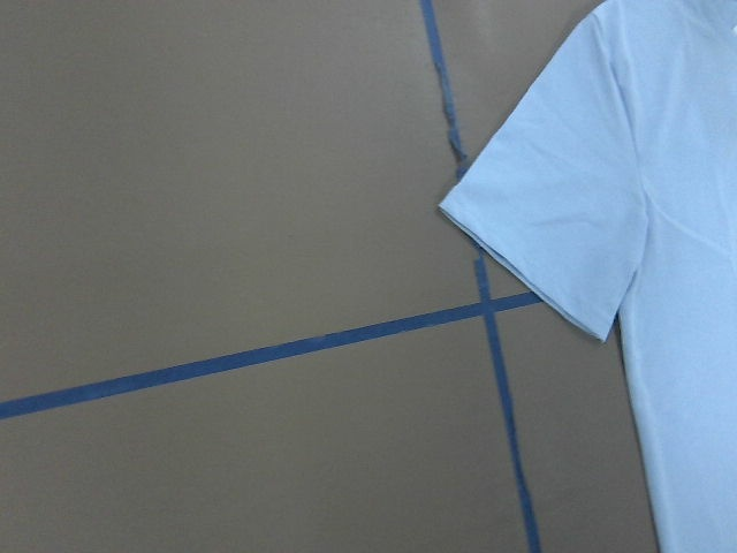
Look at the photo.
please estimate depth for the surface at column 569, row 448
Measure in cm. The surface at column 569, row 448 sits about 42.4 cm away.
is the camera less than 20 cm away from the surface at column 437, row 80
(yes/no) no
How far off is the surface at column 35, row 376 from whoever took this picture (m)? Maybe 0.330 m.
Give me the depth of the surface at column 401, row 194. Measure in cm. I'd say 41.3 cm.
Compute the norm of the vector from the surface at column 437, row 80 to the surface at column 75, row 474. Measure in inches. Straight line: 15.1 in.
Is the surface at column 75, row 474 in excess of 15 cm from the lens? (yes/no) yes
